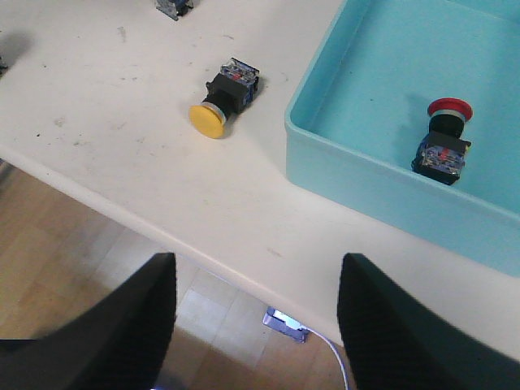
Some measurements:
Q1. I need the width of the yellow button. (Unit: centimetres)
A1. The yellow button: about 3.9 cm.

Q2. If I'm looking through this camera, how far away is the red cap, in centimetres?
A2. That's 37.5 cm.

Q3. Between the yellow button at column 206, row 121 and the red cap at column 447, row 103, what's the distance, in centimetres?
A3. Somewhere around 22.4 cm.

